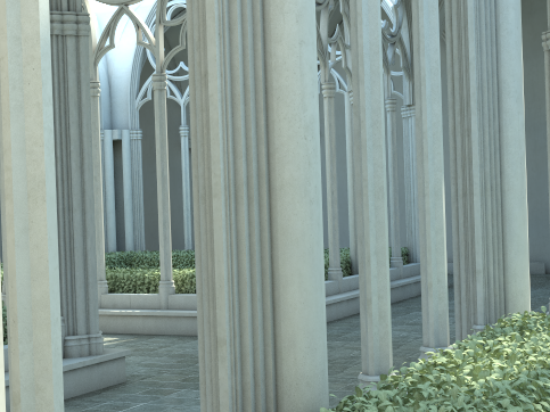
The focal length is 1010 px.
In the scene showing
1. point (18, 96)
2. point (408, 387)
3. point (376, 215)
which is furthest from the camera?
point (376, 215)

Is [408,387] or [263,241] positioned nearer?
[263,241]

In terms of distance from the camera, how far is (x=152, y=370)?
11986 mm

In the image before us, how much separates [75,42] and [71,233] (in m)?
2.07

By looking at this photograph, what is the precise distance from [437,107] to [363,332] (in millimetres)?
1998

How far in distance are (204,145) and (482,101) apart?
183 inches

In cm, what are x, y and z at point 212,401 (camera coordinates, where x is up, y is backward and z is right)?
(-94, -484, -30)

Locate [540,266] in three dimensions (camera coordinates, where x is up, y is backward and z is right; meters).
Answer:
(-1.55, -25.70, 6.72)

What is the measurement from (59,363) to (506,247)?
6.12m

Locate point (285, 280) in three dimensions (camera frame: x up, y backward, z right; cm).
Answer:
(-35, -468, 5)

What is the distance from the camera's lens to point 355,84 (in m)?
6.41

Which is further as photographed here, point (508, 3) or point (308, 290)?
point (508, 3)

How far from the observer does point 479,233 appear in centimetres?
874

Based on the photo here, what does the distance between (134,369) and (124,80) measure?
50.9 ft

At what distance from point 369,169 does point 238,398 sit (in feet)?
7.17

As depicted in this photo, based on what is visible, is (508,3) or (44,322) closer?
(44,322)

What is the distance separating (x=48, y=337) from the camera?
335 cm

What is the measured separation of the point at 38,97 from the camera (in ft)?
11.0

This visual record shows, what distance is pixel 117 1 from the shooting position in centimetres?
1621

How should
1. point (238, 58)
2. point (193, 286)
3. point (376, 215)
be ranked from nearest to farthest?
1. point (238, 58)
2. point (376, 215)
3. point (193, 286)

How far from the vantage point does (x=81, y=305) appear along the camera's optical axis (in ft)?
35.6

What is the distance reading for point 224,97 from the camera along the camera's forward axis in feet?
15.1

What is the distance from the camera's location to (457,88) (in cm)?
902
